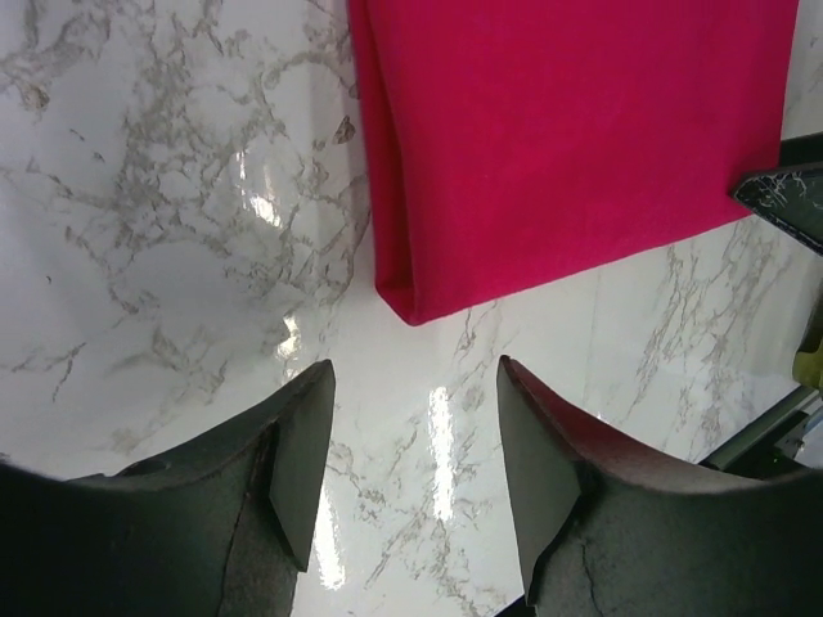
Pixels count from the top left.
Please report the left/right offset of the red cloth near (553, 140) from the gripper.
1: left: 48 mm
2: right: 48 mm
2
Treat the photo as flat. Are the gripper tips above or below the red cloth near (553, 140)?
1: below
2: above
1
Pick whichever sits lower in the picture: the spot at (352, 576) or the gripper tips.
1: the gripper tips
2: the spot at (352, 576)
2
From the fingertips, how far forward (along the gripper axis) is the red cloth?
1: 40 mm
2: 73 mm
2
